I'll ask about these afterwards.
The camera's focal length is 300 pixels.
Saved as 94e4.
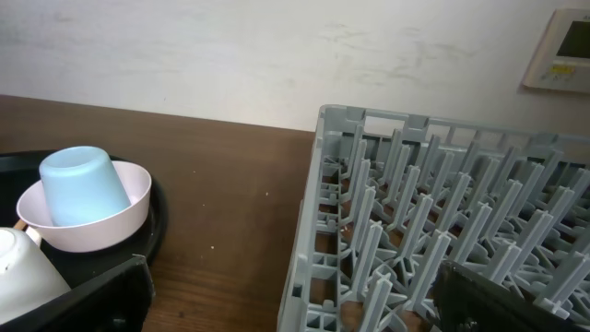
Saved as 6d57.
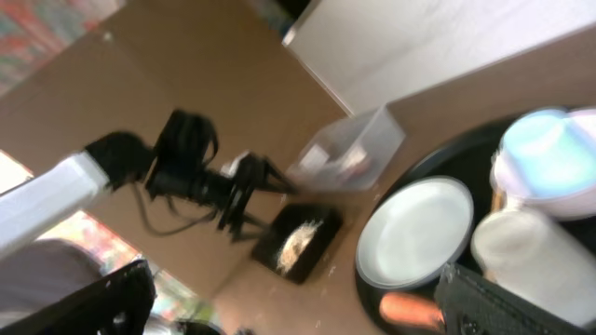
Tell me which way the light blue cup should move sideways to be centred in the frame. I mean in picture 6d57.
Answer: left
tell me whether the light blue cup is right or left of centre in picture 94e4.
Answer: left
